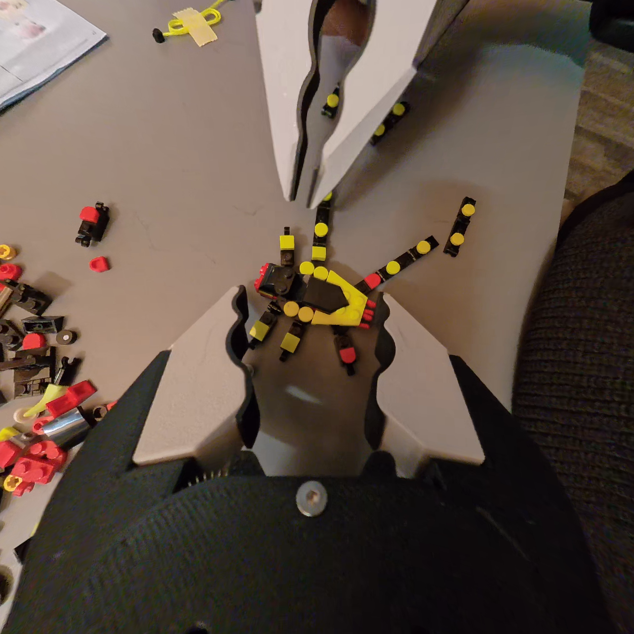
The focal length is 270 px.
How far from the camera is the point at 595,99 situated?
1.237 meters

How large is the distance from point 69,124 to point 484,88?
0.297m

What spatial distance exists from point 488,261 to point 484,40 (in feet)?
0.657

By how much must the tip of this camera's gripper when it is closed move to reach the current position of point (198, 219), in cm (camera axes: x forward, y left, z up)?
(1.0, 7.3, 4.5)

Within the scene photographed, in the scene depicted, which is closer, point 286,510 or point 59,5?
point 286,510

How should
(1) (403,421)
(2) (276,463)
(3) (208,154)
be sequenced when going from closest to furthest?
(1) (403,421) → (2) (276,463) → (3) (208,154)

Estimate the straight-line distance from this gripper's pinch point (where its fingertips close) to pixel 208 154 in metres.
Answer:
0.117

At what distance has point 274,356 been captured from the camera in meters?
0.150

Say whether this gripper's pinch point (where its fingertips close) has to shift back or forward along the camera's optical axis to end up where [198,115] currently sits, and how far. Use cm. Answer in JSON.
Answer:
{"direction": "forward", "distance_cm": 2.6}

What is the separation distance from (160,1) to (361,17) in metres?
0.169

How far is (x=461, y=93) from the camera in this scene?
0.207m

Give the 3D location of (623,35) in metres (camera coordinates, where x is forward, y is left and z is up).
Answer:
(0.188, -0.216, 0.198)

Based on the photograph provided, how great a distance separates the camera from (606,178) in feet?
3.720

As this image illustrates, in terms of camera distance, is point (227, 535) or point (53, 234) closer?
point (227, 535)

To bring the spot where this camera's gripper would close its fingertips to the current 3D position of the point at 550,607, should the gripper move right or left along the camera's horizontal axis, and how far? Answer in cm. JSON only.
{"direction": "right", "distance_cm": 3.4}

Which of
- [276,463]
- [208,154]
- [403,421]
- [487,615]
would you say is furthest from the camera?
[208,154]

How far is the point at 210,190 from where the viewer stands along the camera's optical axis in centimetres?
16.8

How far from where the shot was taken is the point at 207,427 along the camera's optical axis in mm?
67

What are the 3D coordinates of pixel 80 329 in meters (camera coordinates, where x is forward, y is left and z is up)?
(0.142, 0.126, -0.007)

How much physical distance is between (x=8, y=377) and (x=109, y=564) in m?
0.152

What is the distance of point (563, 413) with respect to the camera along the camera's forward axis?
0.130m

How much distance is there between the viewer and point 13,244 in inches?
5.81

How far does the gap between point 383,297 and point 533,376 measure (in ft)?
0.331

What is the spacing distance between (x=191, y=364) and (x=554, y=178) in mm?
272

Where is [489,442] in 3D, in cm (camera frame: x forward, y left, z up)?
(6.4, -4.2, -3.0)

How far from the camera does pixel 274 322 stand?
0.149m

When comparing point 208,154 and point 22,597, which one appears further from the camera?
point 208,154
